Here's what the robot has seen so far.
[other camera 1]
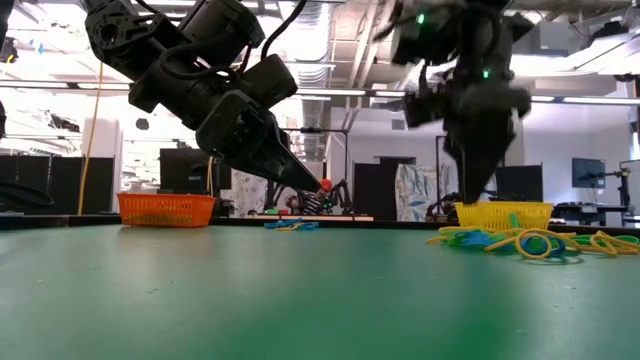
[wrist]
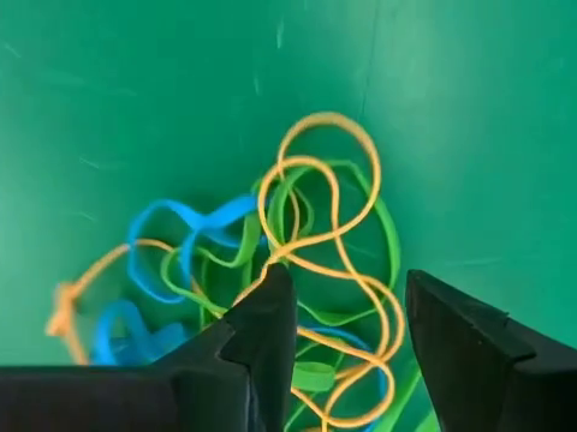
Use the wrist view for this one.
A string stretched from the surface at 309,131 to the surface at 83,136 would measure 9 centimeters.
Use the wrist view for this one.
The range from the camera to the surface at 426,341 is 8 centimeters.
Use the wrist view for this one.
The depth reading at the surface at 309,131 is 14 centimeters.
